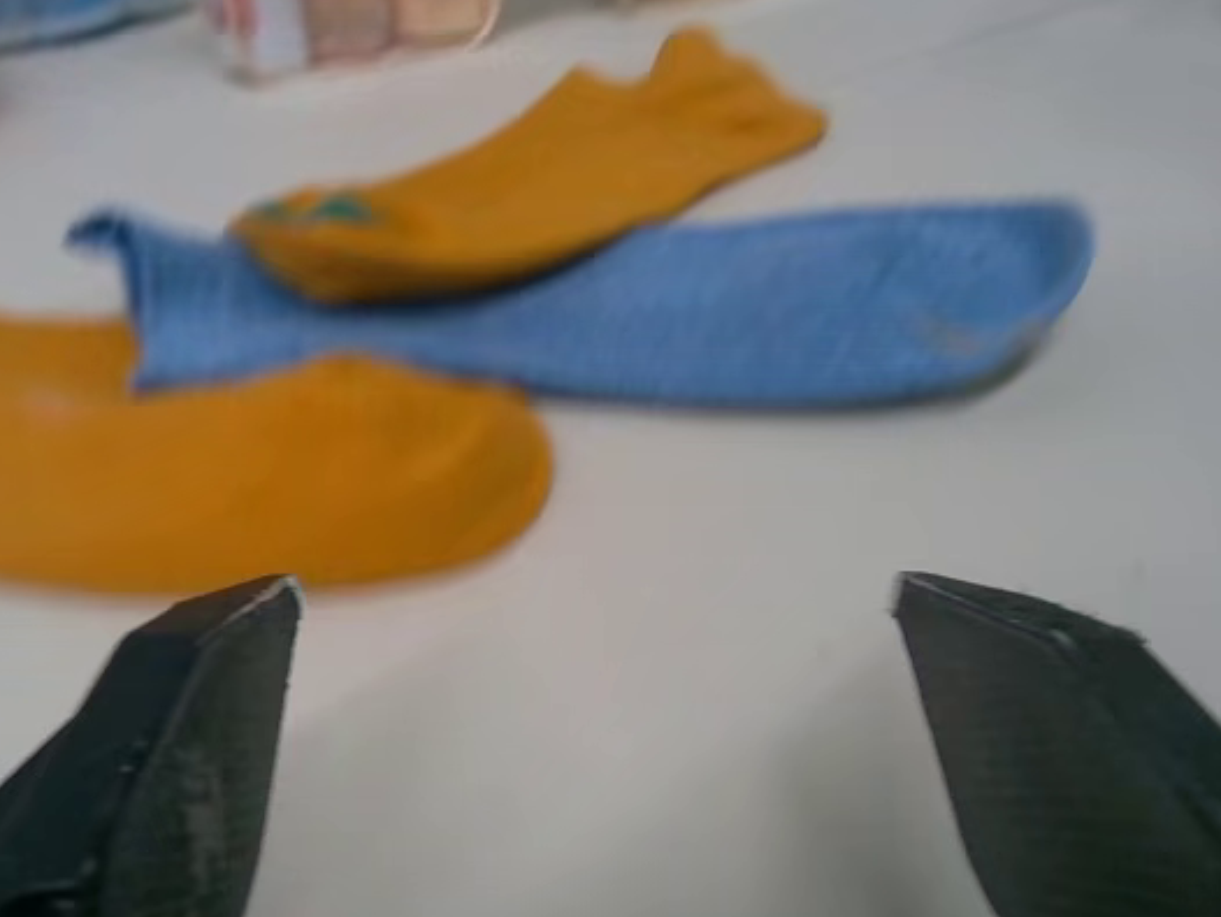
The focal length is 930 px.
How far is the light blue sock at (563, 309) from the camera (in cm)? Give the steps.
Real size ≈ 18.9 cm
Endpoints: (134, 315), (1069, 303)
Size in the image = sqrt((1069 - 134)^2 + (315 - 303)^2) = 935 px
Distance from the camera = focal length * real size / size in the image = 930 * 18.9 / 935 = 18.8 cm
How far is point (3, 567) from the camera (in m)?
0.150
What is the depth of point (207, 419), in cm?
16.3
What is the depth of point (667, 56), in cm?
32.7
